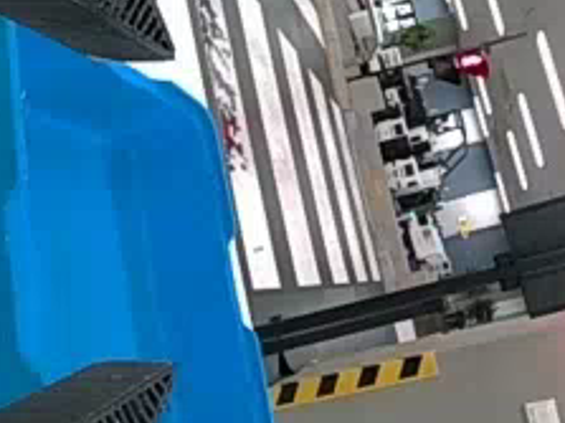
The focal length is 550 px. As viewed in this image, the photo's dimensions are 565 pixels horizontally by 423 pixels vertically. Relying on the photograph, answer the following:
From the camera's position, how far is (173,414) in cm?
45.9

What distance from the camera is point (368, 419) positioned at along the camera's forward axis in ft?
7.679

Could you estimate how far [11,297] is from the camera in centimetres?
27.4

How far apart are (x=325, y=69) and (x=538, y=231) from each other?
523.2 cm

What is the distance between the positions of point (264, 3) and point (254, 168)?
1910 mm

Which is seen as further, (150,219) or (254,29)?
(254,29)

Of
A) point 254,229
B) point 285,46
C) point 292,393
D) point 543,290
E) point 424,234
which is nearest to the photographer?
point 543,290

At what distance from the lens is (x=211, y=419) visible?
0.457 meters

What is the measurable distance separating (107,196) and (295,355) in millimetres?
2634

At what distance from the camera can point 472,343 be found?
2.277m

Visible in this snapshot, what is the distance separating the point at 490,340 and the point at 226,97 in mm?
1855

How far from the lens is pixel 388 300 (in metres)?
1.649

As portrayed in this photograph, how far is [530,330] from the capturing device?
2179mm

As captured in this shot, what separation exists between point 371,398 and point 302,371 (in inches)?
18.50

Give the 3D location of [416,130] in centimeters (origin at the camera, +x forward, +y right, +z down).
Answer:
(737.7, 185.3, -111.8)

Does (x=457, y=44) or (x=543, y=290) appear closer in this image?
(x=543, y=290)

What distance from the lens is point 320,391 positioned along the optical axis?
7.964 feet

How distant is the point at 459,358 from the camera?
7.351 feet

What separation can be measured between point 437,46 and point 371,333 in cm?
385.3

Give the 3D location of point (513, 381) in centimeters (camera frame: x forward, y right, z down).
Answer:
(215.7, 95.2, 70.6)

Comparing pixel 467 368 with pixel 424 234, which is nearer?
pixel 467 368

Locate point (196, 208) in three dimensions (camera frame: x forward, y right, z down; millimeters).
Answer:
(496, -72, -2)

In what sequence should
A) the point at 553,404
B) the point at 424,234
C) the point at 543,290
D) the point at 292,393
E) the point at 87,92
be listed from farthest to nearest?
the point at 424,234, the point at 292,393, the point at 553,404, the point at 543,290, the point at 87,92
